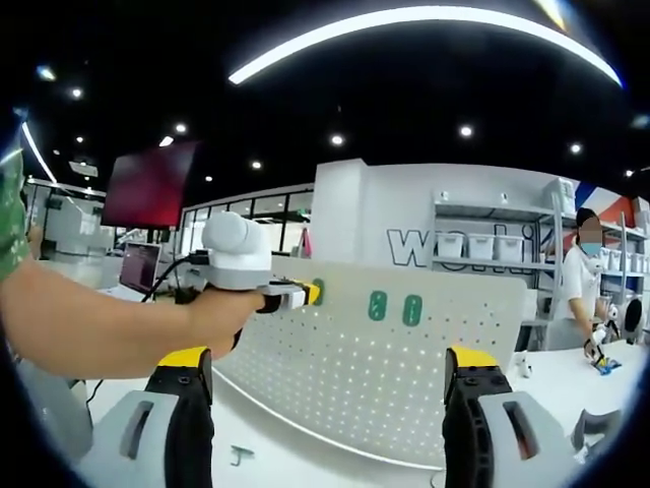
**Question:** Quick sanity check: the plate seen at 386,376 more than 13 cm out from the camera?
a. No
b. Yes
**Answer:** b

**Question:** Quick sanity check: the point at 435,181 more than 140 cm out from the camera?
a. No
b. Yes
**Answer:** b

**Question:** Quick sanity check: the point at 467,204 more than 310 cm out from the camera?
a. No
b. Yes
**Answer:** a

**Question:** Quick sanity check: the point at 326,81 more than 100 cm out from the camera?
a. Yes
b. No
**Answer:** a

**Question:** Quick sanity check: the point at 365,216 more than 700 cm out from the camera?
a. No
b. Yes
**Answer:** a

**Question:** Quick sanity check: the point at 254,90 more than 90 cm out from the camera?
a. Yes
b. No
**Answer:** a

